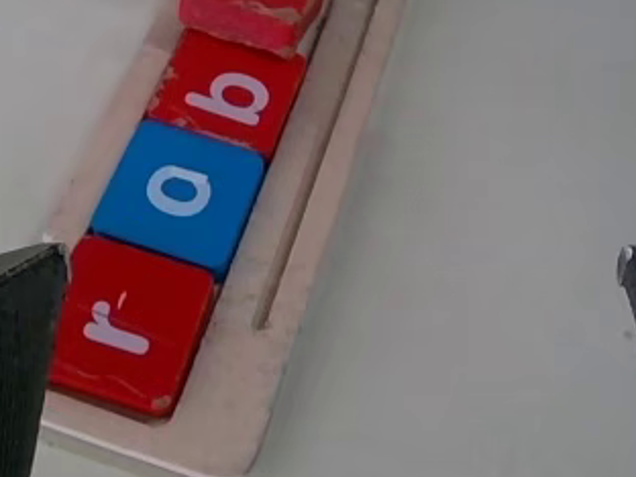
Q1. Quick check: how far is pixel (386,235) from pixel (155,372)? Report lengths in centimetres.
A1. Roughly 6.5 centimetres.

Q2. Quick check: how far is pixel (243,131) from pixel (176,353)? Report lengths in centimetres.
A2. Roughly 5.7 centimetres.

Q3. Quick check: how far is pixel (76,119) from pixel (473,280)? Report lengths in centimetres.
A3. Roughly 10.6 centimetres.

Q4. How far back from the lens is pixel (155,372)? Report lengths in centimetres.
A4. I'd estimate 16.2 centimetres.

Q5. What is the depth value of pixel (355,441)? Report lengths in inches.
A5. Pixel (355,441) sits about 6.7 inches away.

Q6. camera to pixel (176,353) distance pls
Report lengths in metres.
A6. Somewhere near 0.164 metres.

